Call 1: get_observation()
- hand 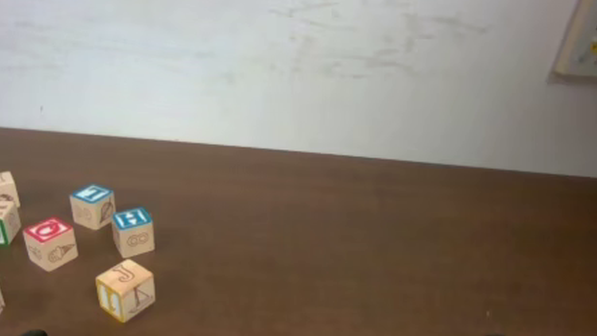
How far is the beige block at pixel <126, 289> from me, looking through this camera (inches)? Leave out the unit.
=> 11.8
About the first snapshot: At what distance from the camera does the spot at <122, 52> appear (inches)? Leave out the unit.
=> 22.4
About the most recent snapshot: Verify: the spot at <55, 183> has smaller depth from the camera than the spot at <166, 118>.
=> yes
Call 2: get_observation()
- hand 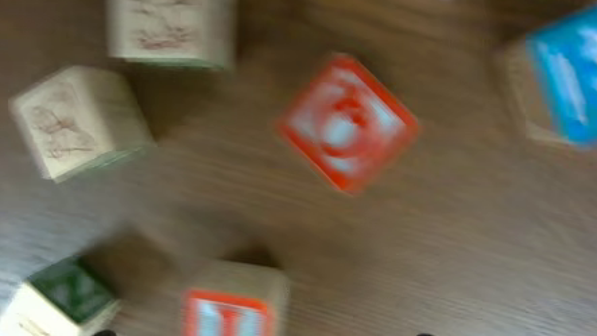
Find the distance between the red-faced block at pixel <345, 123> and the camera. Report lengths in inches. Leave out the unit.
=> 5.2
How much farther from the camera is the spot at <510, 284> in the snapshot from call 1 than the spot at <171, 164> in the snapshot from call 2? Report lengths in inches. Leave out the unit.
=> 9.3
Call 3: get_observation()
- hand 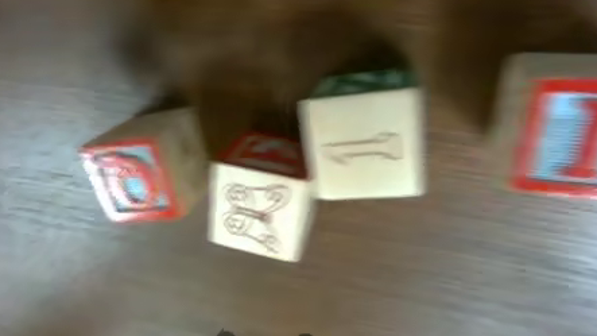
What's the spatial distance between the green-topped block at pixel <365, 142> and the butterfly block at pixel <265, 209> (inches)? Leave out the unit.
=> 1.5
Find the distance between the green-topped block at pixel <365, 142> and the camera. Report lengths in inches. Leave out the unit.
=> 4.8
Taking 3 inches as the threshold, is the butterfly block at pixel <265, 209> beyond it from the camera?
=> yes
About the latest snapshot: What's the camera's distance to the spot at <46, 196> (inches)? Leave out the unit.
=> 7.6
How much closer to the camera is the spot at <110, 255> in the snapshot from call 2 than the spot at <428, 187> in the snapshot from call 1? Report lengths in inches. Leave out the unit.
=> 15.3
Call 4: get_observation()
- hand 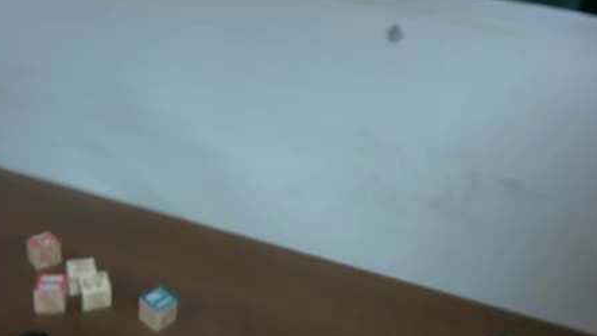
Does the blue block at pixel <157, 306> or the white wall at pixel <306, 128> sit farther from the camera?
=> white wall
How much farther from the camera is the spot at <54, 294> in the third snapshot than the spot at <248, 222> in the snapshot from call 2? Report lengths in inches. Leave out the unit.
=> 1.9
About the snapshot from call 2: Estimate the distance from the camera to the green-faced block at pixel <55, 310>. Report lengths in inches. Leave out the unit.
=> 6.2
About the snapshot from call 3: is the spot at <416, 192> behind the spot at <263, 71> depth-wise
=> no
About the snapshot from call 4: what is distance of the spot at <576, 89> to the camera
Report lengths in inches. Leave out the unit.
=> 21.2
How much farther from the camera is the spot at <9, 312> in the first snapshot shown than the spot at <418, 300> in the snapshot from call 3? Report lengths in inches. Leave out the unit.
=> 5.1
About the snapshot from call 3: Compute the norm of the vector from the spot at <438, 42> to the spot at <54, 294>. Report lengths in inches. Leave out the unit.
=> 8.7
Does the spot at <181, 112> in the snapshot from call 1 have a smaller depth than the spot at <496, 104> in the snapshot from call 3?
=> no
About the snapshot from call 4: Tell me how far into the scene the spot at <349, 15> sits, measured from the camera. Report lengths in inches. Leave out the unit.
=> 21.5
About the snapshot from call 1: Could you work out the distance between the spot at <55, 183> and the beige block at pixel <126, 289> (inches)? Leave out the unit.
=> 9.9
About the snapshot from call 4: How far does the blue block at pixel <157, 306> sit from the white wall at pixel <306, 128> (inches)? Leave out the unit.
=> 11.8
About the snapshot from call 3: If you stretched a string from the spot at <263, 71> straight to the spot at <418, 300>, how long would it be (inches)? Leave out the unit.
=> 4.2
